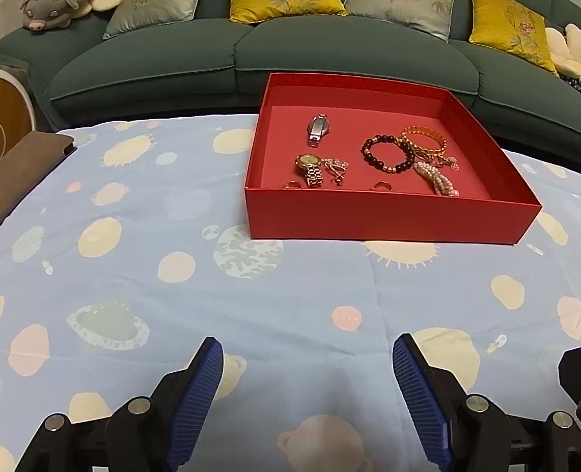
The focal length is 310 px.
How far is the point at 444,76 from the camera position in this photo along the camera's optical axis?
731 millimetres

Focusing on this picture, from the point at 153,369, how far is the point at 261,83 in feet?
2.678

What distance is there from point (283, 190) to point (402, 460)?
17.8 centimetres

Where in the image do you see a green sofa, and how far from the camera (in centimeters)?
[257, 54], 75.6 centimeters

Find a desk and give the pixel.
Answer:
(155, 318)

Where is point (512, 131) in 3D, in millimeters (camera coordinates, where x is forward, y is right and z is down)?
(813, 720, -367)

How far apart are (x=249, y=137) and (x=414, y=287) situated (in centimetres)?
23.7

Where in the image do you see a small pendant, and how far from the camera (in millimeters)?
(336, 168), 297 millimeters

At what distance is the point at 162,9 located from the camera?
2.970ft

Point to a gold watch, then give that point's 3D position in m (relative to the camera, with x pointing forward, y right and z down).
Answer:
(310, 168), at (0.278, 0.018, -0.060)

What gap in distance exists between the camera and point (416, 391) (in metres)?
0.080

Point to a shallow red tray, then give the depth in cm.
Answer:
(389, 222), 22.2 cm

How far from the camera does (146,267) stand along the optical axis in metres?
0.222

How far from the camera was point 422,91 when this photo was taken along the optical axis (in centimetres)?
36.5

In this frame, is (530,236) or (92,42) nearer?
(530,236)

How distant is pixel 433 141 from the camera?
348 millimetres

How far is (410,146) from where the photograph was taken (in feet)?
1.073

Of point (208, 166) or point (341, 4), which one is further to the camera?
point (341, 4)

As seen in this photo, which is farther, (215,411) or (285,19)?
(285,19)

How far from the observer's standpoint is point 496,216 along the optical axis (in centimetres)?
21.2

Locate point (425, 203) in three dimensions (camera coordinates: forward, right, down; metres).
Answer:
(0.206, 0.094, -0.024)

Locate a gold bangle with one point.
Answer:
(425, 141)

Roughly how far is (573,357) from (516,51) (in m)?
1.346
